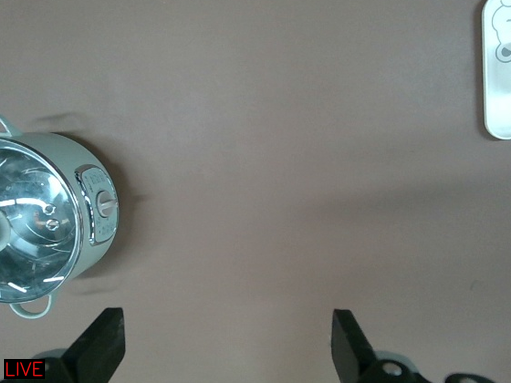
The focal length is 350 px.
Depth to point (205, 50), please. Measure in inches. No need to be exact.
Approximately 22 inches.
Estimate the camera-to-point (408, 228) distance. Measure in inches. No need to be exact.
Approximately 24 inches.
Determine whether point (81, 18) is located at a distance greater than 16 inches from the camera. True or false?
True.
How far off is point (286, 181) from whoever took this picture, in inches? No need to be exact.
Approximately 23 inches.
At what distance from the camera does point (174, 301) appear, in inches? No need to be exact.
Approximately 25 inches.
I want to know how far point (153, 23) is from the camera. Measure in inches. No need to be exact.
Approximately 22 inches.
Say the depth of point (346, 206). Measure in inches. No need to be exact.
Approximately 23 inches.
